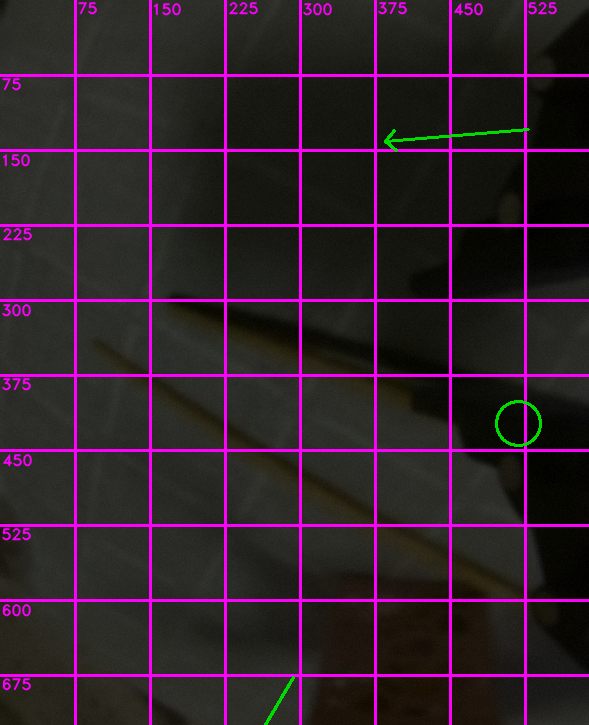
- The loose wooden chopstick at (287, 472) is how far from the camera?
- 6.8 in
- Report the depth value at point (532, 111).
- 4.4 in
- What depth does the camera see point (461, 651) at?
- 5.5 in
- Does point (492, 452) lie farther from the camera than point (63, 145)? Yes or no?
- no
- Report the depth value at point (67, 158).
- 6.1 in
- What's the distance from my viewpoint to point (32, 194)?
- 6.4 in
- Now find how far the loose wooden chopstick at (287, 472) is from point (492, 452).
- 3.9 in
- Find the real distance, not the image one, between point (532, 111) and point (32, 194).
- 7.7 in
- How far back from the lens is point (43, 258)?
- 6.8 in
